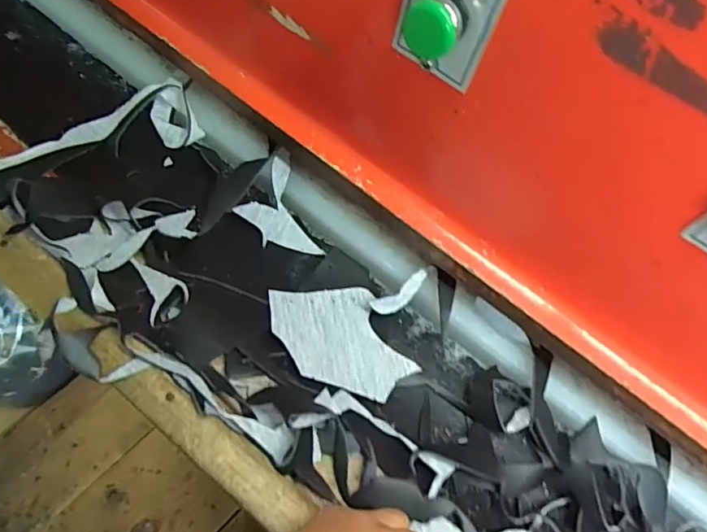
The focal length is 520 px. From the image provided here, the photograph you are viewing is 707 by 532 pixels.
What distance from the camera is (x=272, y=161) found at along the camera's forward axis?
20.25 inches

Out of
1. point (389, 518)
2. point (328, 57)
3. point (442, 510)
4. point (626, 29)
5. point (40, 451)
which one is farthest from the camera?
point (40, 451)

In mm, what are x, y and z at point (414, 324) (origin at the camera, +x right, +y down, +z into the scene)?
(56, 56, 502)

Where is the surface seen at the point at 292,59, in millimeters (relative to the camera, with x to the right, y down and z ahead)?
(-59, -197, 498)

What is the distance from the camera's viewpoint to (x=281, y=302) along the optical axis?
473 millimetres

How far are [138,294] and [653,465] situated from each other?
445 mm

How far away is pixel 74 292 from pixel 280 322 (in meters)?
0.171

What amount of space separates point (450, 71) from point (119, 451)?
116.6cm

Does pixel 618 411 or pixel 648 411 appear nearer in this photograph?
pixel 648 411

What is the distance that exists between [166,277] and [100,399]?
920 mm

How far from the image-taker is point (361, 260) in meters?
0.518

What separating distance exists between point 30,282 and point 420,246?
33.0 centimetres

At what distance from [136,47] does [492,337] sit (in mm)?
476

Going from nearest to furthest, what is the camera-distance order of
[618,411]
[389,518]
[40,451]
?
1. [389,518]
2. [618,411]
3. [40,451]

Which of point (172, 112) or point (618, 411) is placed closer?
point (618, 411)

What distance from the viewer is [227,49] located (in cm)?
48.7

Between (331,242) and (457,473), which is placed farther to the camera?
(331,242)

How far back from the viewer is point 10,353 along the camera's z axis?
1024 mm

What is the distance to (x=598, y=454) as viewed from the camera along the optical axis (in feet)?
1.450

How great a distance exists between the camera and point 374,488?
41.2cm

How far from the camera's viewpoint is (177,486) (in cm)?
117.2

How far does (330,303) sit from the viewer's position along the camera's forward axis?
0.489 m

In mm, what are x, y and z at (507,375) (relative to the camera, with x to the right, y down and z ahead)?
(135, 97, 474)
